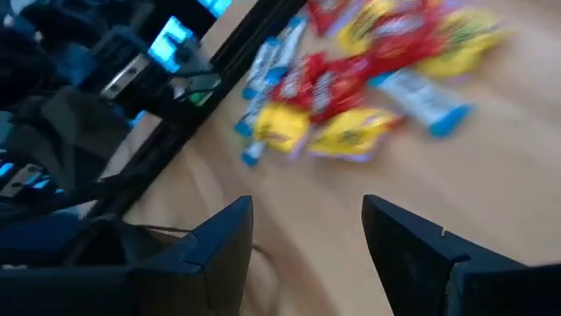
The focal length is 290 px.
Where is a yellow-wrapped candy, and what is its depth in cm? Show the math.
Position in the image: (283, 121)
Edge pixels: (273, 147), (290, 107)
Size in pixels = √((290 - 273)² + (147 - 107)²) = 43 px
True size ≈ 5.2 cm
Distance from the camera = focal length × true size / size in pixels = 290 × 5.2 / 43 = 35.1 cm
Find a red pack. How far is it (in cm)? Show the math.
Position in the image: (293, 90)
Edge pixels: (285, 102), (323, 52)
Size in pixels = √((323 - 285)² + (102 - 52)²) = 63 px
True size ≈ 7.6 cm
Distance from the camera = focal length × true size / size in pixels = 290 × 7.6 / 63 = 35.0 cm
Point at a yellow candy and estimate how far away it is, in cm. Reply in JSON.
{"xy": [349, 136], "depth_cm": 27.6}
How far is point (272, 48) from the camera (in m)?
0.406
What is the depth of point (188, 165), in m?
0.449
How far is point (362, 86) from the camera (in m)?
0.307
